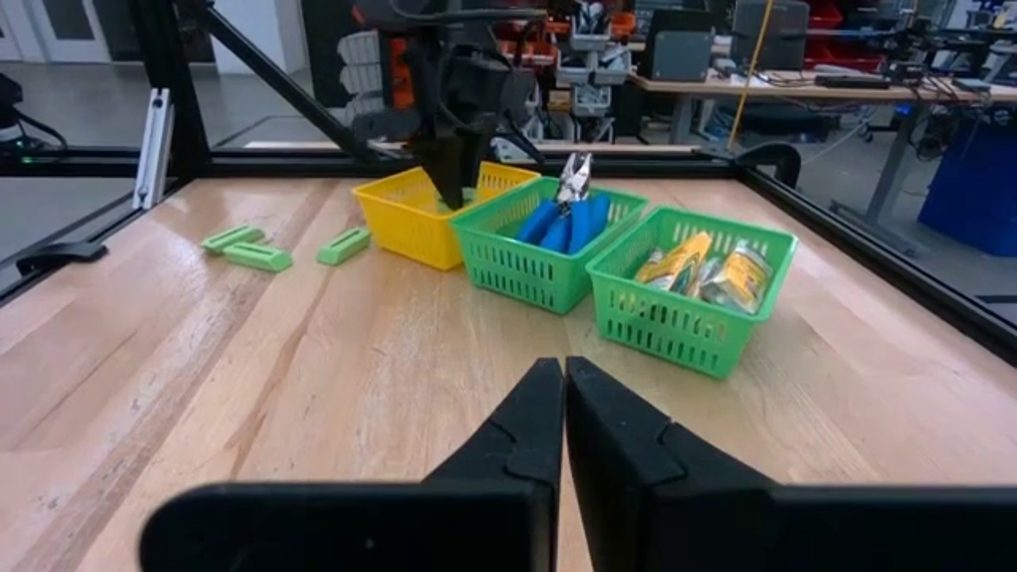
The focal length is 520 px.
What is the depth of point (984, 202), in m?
2.539
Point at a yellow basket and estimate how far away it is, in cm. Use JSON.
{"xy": [410, 232], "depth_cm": 44.6}
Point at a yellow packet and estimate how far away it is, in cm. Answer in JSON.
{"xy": [669, 272], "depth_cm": 34.7}
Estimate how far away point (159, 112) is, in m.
0.601
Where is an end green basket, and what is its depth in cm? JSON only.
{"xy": [679, 328], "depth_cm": 32.2}
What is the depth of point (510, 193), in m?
0.459
